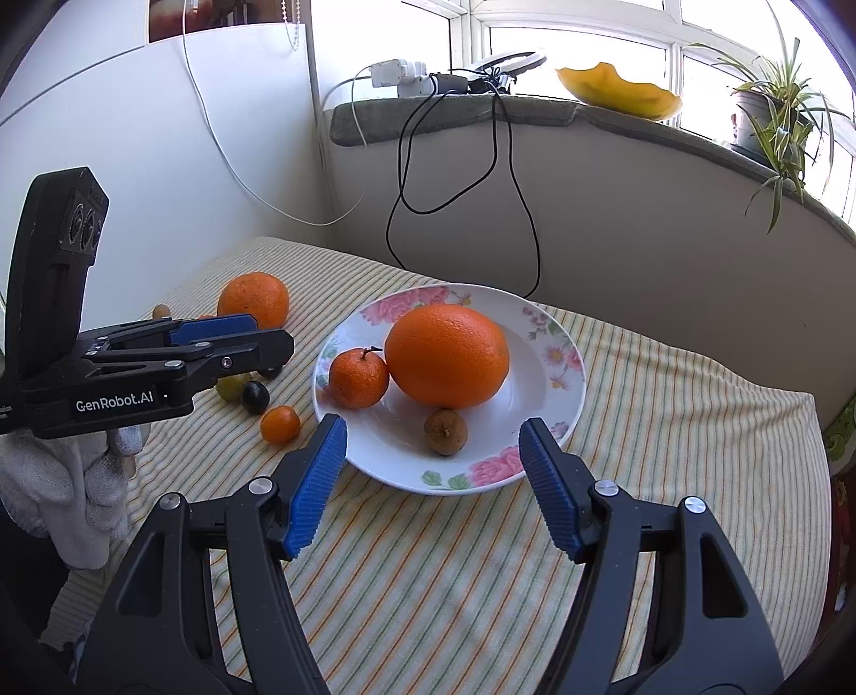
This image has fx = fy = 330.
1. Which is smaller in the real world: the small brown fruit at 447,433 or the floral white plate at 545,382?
small brown fruit
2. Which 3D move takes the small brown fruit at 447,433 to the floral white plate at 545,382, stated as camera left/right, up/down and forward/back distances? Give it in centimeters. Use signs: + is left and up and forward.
[-6.5, 2.3, 3.1]
